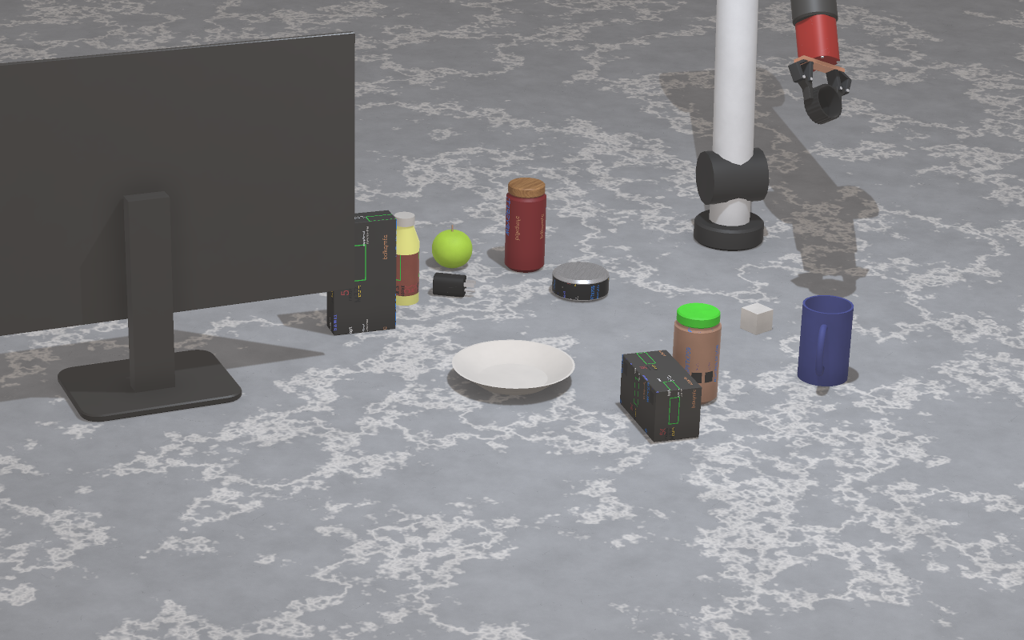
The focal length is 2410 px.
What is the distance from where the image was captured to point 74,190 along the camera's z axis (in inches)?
122.12

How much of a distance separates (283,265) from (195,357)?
7.50 inches

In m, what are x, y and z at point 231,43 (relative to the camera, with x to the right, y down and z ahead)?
(-0.363, -0.358, 3.119)

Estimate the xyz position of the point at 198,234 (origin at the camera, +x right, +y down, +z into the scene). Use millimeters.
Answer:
(-416, -113, 3196)

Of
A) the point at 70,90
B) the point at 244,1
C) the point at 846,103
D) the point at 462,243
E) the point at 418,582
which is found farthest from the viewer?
the point at 244,1

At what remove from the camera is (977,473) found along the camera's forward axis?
3074mm

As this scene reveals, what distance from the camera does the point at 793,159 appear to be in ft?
13.875

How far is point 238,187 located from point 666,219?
0.954m

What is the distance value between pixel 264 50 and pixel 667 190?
1099mm

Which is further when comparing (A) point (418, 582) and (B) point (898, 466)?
(B) point (898, 466)

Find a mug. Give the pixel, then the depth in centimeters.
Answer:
(825, 340), 329.1 centimeters

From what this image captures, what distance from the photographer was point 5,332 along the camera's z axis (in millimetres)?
3134

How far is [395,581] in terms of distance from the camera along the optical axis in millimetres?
2769

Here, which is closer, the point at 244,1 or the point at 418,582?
the point at 418,582

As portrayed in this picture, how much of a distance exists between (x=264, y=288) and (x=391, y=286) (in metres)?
0.239

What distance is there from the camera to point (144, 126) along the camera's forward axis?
3.110 metres

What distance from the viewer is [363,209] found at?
3.934m

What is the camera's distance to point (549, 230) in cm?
386.2

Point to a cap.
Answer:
[824, 104]
